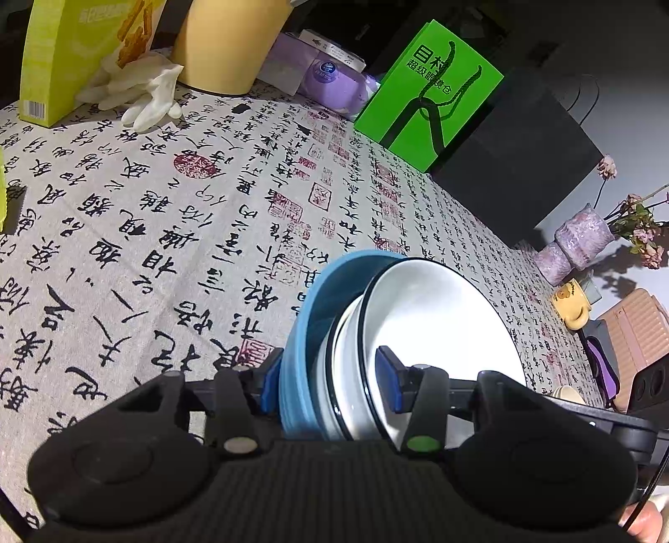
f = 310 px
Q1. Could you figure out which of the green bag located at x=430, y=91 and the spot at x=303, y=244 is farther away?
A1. green bag located at x=430, y=91

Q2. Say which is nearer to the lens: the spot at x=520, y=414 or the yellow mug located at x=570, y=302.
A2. spot at x=520, y=414

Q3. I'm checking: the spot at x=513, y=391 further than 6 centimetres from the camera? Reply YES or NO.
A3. YES

